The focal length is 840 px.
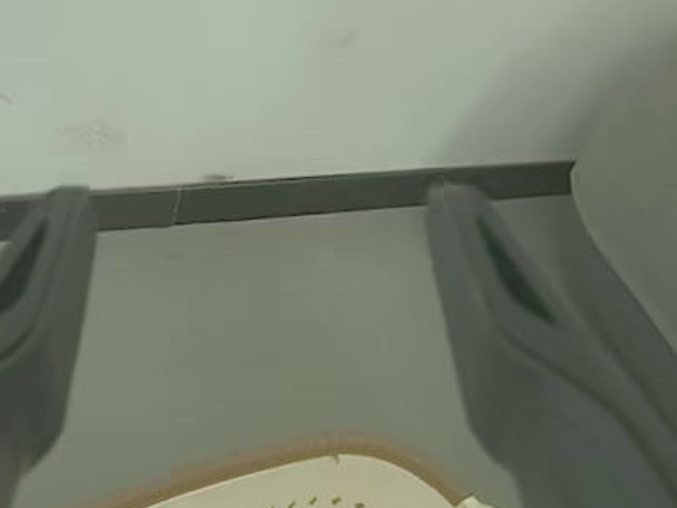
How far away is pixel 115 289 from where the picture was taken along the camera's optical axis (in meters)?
0.643

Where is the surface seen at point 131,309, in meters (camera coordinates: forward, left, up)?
(0.639, 0.155, -0.042)

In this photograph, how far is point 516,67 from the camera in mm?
695

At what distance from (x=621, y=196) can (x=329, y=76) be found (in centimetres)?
22.9

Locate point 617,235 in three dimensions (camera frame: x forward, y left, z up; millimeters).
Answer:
(632, -202, 15)

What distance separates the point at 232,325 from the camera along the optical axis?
0.652 metres

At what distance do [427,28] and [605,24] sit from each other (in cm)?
16.6

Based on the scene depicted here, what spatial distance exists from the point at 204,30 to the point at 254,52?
46mm

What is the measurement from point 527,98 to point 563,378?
26.83 inches

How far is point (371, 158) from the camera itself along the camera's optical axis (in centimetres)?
72.7

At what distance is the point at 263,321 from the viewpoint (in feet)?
2.168

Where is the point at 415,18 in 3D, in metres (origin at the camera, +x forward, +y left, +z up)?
(0.615, -0.059, 0.175)

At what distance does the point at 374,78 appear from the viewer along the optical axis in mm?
652

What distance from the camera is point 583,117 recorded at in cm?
77.8

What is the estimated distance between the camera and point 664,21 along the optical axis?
0.707 m

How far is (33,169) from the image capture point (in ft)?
1.998
